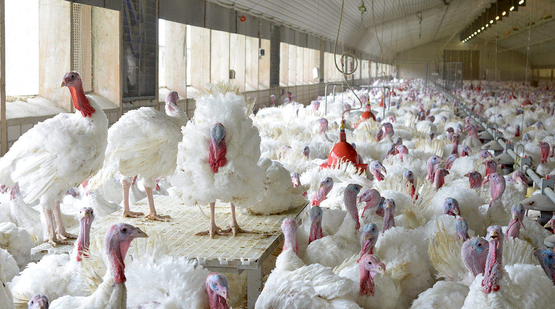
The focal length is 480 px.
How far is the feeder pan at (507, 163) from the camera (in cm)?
717.6
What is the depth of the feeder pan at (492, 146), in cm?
798.4
